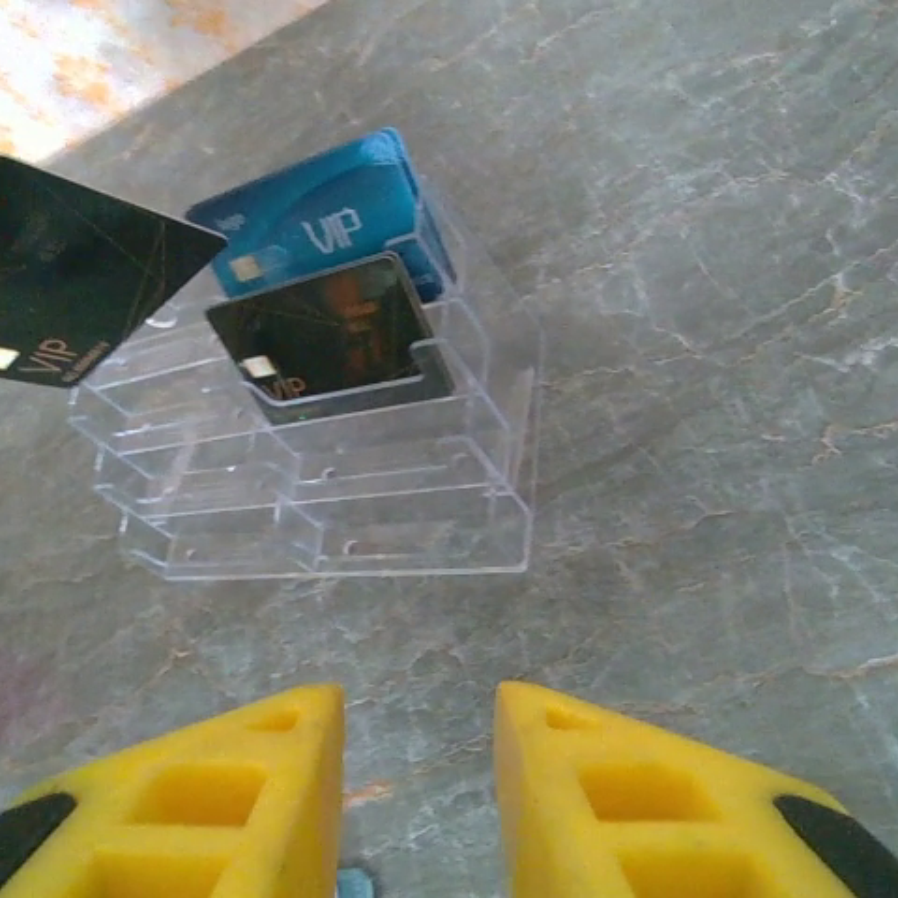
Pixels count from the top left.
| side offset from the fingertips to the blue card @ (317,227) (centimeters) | 3.5 to the left |
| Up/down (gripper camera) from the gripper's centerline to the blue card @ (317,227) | up |
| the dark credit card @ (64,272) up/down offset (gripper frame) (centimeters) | 3.3 up |
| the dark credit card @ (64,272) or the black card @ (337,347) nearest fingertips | dark credit card |
